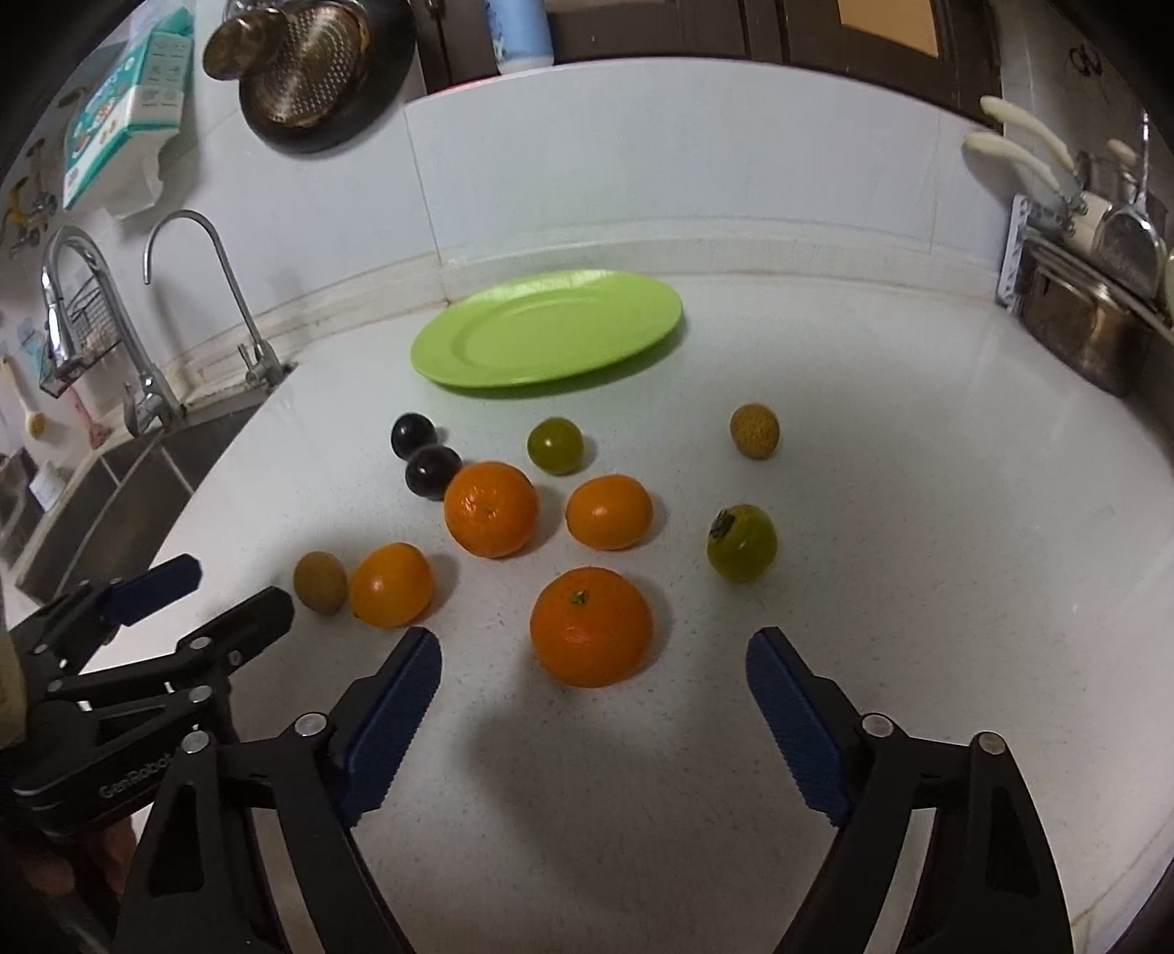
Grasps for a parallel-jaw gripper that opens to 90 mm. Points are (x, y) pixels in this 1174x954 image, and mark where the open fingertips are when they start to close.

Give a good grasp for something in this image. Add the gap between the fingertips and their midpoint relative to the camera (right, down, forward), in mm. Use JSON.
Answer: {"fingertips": [[436, 529], [570, 526]], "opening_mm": 64, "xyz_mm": [-41, 10, 195]}

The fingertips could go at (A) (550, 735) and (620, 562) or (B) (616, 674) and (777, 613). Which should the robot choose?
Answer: A

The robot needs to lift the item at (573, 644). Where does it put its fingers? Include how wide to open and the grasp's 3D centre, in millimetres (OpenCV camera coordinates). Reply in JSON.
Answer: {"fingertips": [[511, 664], [679, 620]], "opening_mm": 61, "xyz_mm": [1, 48, 152]}

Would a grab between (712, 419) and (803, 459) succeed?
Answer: Yes

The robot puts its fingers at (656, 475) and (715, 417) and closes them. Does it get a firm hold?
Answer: No

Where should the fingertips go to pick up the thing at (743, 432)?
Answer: [[727, 476], [781, 418]]

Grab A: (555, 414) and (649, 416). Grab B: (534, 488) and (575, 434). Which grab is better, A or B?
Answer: B

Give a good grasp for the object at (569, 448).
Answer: [[497, 472], [619, 456]]

